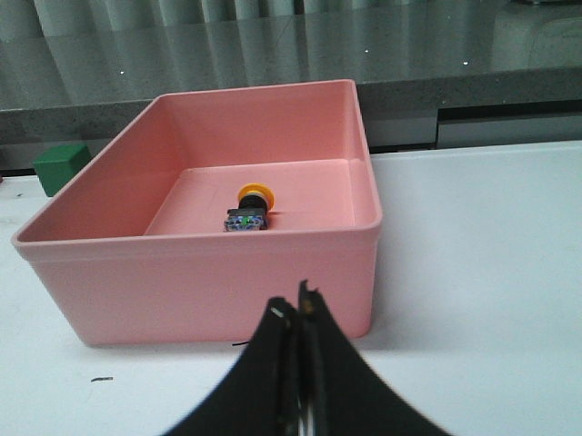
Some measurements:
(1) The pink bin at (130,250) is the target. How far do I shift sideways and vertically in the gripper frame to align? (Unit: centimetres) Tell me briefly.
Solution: You'd move 10.3 cm left and 5.3 cm down.
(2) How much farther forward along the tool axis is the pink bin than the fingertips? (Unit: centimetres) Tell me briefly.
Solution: Estimated 15.7 cm.
